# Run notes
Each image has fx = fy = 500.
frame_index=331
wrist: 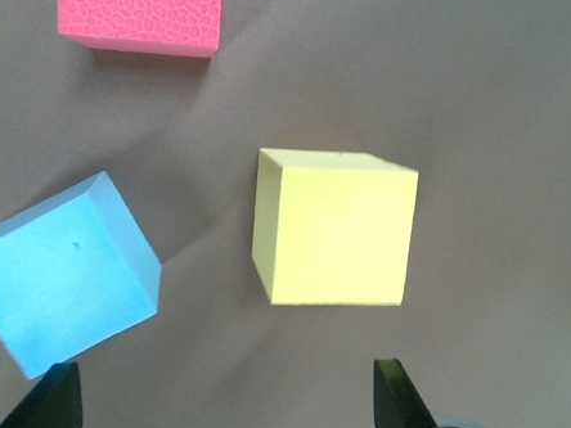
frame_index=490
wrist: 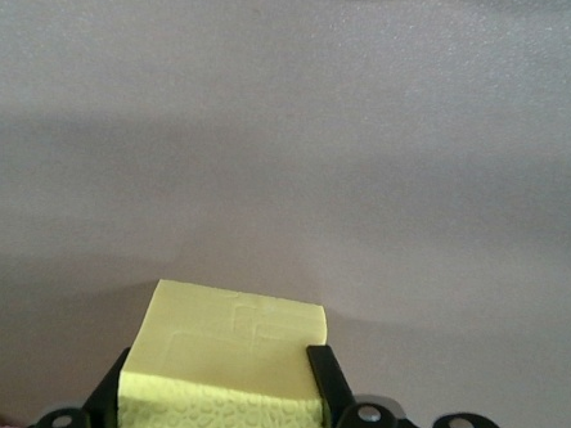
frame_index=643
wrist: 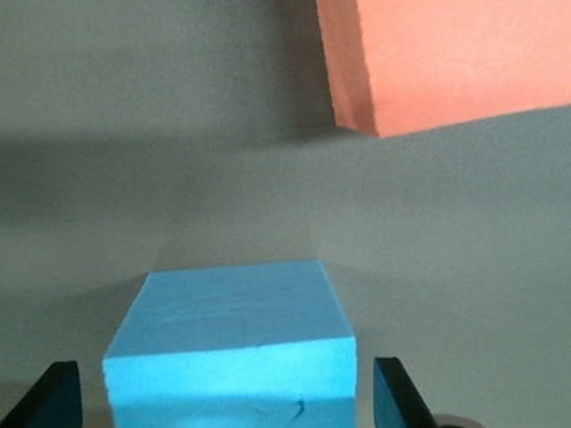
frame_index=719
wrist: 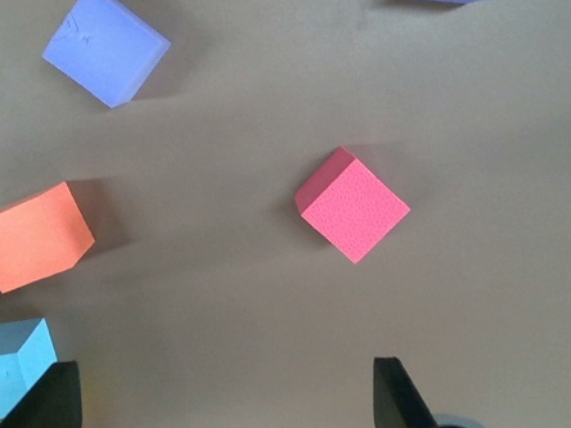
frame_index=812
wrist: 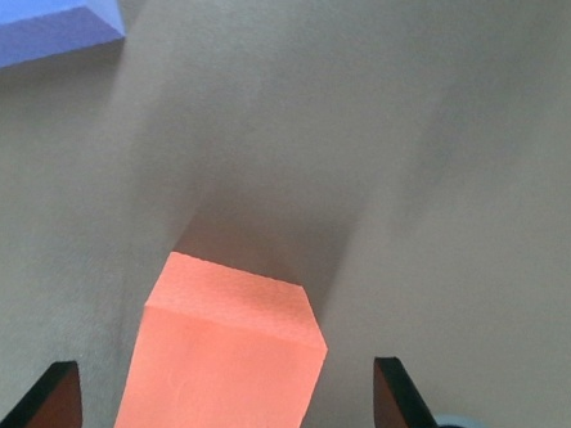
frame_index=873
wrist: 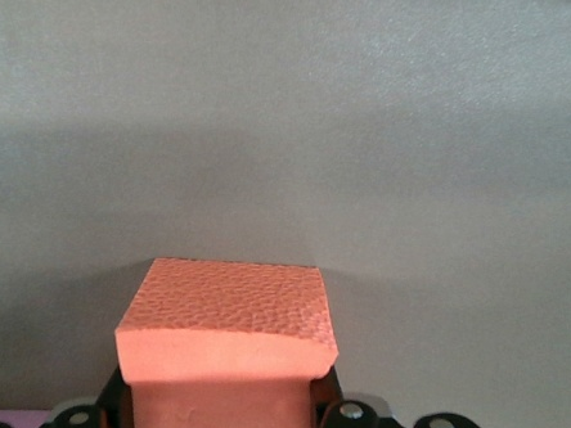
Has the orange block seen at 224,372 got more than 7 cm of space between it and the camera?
Yes.
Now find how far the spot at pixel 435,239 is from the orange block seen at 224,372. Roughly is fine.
~10 cm.
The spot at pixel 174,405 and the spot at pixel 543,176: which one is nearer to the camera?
The spot at pixel 174,405.
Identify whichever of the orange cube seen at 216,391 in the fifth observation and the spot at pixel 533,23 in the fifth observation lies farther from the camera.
The spot at pixel 533,23 in the fifth observation.
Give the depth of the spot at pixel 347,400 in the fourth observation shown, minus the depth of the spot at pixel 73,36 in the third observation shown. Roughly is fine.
35 cm.
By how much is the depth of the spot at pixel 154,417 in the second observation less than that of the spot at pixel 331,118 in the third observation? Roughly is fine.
4 cm.
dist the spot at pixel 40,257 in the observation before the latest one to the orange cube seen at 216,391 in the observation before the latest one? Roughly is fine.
~10 cm.
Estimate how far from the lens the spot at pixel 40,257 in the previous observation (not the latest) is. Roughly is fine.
~21 cm.
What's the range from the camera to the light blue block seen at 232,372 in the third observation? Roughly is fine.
~12 cm.
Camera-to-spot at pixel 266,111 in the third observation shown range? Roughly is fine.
~16 cm.
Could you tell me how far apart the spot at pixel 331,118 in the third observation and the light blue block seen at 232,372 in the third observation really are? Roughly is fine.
~9 cm.
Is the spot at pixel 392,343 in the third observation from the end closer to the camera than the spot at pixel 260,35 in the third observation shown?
No.
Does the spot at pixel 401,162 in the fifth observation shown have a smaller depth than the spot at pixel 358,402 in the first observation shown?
Yes.
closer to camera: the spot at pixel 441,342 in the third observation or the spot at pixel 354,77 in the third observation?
The spot at pixel 354,77 in the third observation.
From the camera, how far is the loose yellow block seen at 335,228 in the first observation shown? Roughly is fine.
~21 cm.
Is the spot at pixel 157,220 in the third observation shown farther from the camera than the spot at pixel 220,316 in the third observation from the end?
No.
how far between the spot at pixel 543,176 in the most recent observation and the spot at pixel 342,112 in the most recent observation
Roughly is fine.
~8 cm.
